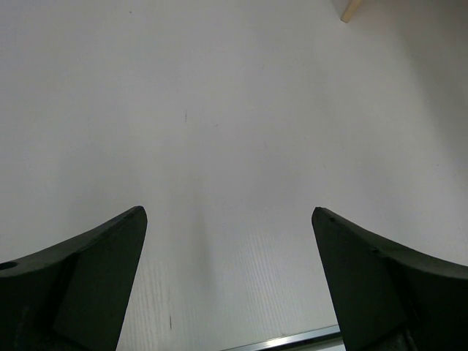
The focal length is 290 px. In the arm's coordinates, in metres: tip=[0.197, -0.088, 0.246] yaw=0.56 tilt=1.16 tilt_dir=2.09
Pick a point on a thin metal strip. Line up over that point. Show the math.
Thin metal strip: at (330, 332)
Going straight down, the gripper lands at: (213, 243)
Offset right in the picture ≈ 0.154 m
Offset up in the picture ≈ -0.108 m
Picture right, in the arm's axes = (cos(yaw), sin(yaw)) = (cos(0.56), sin(0.56)) = (0.847, 0.531)
Picture up, in the arm's axes = (-sin(yaw), cos(yaw)) = (-0.531, 0.847)
Move = offset right · picture right + offset up · picture up = 0.154 · (0.847, 0.531) + (-0.108) · (-0.531, 0.847) = (0.188, -0.010) m
New position = tip + move = (0.197, -0.088) + (0.188, -0.010) = (0.385, -0.098) m
Length of the move = √(0.188² + (-0.010)²) = 0.188 m
Lined up already (within 0.02 m)? 0.188 ≥ 0.02, so no
